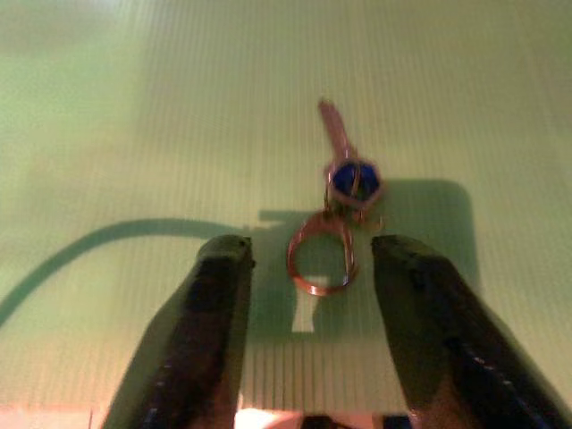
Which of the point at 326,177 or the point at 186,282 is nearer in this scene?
the point at 186,282

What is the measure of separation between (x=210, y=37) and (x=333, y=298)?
0.393ft

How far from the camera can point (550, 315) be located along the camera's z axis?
110mm

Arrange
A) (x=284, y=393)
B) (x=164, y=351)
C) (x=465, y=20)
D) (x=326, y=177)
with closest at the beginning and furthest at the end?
1. (x=164, y=351)
2. (x=284, y=393)
3. (x=326, y=177)
4. (x=465, y=20)

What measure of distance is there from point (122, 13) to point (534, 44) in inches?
7.02

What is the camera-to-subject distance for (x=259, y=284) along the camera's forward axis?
11.5cm

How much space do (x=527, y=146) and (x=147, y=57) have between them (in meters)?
0.15

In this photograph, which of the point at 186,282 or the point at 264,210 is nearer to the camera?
the point at 186,282

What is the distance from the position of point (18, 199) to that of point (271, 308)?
97mm

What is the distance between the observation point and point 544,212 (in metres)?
0.12

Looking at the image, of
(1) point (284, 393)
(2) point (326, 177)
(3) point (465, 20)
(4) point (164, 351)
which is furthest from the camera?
(3) point (465, 20)

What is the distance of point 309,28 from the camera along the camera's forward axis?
15.6 cm

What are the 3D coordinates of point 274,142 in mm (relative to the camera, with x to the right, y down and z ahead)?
(-4, -25, 134)

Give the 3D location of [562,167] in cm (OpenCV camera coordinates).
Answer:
(9.9, -1.5, 12.8)

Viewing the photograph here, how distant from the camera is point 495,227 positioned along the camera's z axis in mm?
121

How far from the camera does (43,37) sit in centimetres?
15.7

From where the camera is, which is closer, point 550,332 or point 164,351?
point 164,351

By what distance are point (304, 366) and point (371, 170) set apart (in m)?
0.07

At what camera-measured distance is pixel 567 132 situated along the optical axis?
0.438ft

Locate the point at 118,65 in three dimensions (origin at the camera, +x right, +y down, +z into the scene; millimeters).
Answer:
(-69, -61, 151)

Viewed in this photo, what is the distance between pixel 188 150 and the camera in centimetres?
13.4

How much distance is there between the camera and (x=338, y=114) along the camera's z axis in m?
0.14
